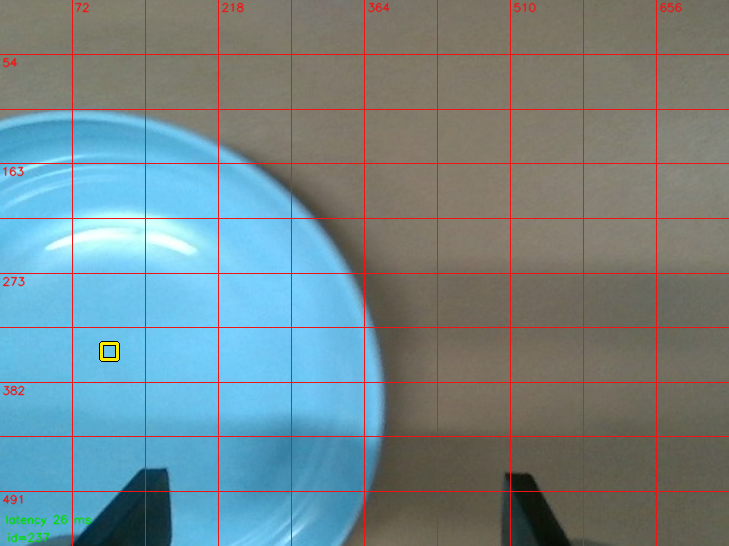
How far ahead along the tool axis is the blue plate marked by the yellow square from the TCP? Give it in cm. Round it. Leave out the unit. 6
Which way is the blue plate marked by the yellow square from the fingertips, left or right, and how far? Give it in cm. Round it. 9 left
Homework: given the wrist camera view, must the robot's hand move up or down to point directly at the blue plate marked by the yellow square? up
